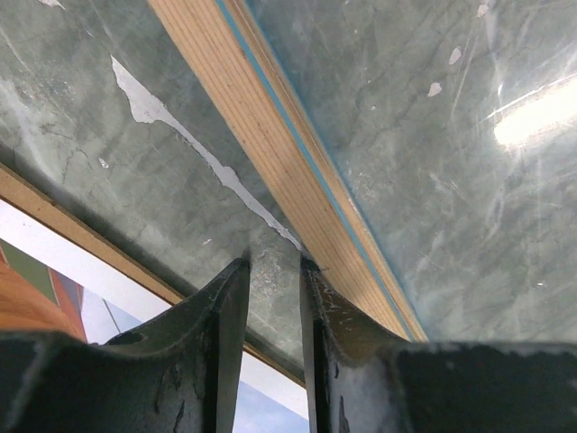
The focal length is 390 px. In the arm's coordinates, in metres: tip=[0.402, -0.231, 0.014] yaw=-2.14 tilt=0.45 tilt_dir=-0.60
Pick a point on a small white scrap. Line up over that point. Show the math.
Small white scrap: pixel (456, 54)
Where the gripper would land: (273, 262)
Gap right in the picture ≈ 0.055 m
Gap up in the picture ≈ 0.075 m
Picture right, in the arm's axes = (cos(yaw), sin(yaw)) = (cos(-2.14), sin(-2.14)) = (-0.539, -0.842)
Picture up, in the arm's axes = (-sin(yaw), cos(yaw)) = (0.842, -0.539)
Move = gap right × picture right + gap up × picture up = 0.055 × (-0.539, -0.842) + 0.075 × (0.842, -0.539) = (0.034, -0.087) m
New position = tip + move = (0.402, -0.231) + (0.034, -0.087) = (0.436, -0.318) m
Distance to move = √(0.034² + (-0.087)²) = 0.093 m
Lined up already (within 0.02 m)? 0.093 ≥ 0.02, so no
